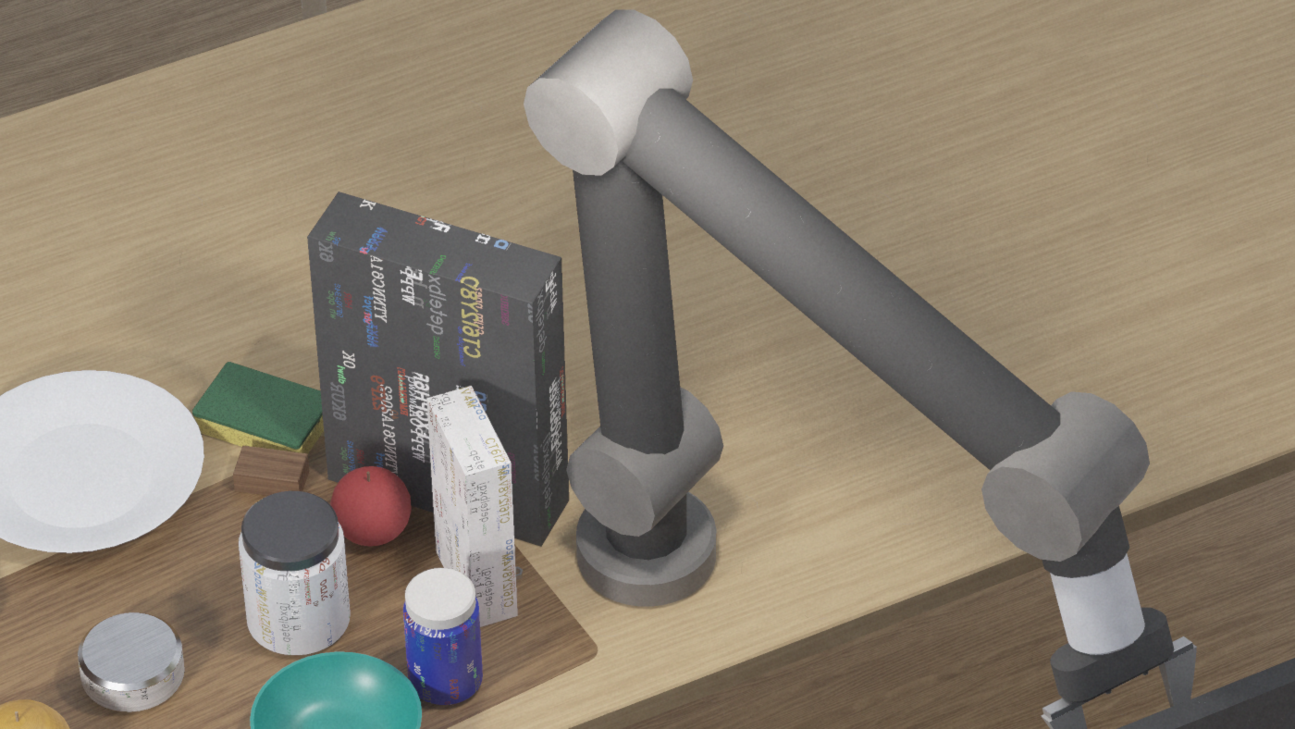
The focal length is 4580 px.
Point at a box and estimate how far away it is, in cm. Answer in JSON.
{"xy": [473, 500], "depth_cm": 369.4}
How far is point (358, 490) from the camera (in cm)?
383.2
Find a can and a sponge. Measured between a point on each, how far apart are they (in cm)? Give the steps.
Can: pixel (130, 661), depth: about 373.6 cm
Sponge: pixel (260, 411), depth: about 394.6 cm
Offset in the image plane: about 22.1 cm
Depth offset = 394.6 - 373.6 = 21.0 cm
Total distance = sqrt(offset in the image plane^2 + depth offset^2) = sqrt(22.1^2 + 21.0^2) = 30.5 cm
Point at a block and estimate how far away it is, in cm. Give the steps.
Position in the image: (270, 471)
Opposite edges: (235, 467), (306, 477)
Apparent span = sqrt((306 - 235)^2 + (477 - 467)^2) = 72 px
Real span: about 6.2 cm
Distance = focal length * real span / apparent span = 4580 * 6.2 / 72 = 394.4 cm
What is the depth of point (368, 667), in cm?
373.8
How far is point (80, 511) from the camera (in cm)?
389.6
